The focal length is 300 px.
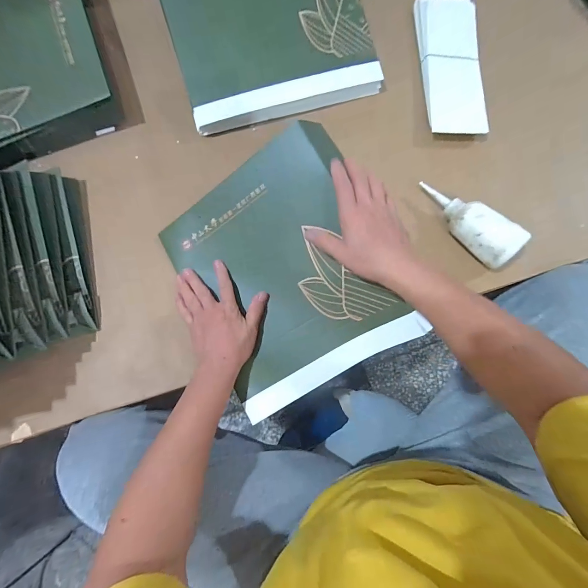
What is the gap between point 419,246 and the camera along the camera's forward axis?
465 millimetres

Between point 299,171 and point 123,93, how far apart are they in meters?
0.39

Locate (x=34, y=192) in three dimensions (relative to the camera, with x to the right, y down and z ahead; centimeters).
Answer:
(-37.0, -14.4, 42.8)

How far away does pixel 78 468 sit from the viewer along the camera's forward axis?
1.168ft

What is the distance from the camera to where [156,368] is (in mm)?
450

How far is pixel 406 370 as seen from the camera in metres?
1.08

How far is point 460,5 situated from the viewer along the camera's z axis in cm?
54.5

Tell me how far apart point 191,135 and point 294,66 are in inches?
8.36

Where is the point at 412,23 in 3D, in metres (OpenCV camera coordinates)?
(0.220, -0.501, 0.557)

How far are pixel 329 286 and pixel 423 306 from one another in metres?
0.13

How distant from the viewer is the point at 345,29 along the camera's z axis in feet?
1.64

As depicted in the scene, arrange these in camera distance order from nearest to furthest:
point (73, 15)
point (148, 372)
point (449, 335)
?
point (449, 335), point (148, 372), point (73, 15)

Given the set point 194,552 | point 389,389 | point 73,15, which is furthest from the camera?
point 389,389

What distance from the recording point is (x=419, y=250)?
46.4 cm

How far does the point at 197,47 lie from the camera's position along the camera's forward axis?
1.688ft

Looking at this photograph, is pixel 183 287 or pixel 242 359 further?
pixel 183 287

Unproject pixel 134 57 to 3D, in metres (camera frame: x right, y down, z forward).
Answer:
(-0.292, -0.431, 0.548)

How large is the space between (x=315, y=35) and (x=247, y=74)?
0.13 meters

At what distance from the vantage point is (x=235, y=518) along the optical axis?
1.222 ft

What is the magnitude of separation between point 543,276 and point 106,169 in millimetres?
701

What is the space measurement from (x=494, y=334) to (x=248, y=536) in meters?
0.37

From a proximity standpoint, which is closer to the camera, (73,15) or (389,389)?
(73,15)
